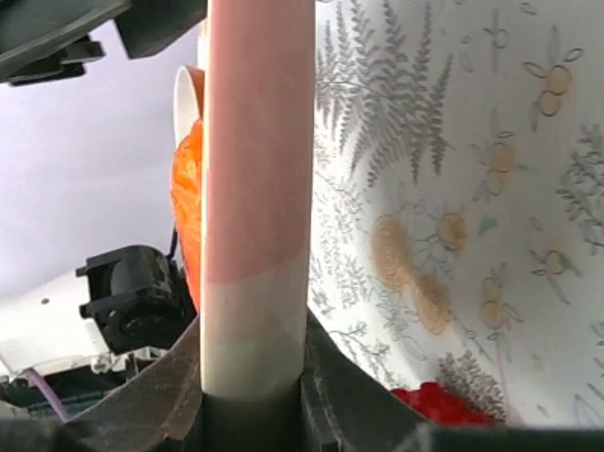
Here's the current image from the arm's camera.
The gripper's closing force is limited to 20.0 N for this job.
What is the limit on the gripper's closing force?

20.0 N

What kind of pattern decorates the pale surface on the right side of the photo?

Ferns, leafy sprigs and round fruit-like shapes

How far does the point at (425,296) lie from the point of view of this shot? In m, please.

Looks like 0.280 m.

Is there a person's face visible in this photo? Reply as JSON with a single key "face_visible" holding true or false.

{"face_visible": false}

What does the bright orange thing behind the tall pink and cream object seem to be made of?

It looks like thin, crinkly plastic.

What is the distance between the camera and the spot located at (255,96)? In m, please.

I'd say 0.086 m.

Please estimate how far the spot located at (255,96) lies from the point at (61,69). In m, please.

Around 0.234 m.

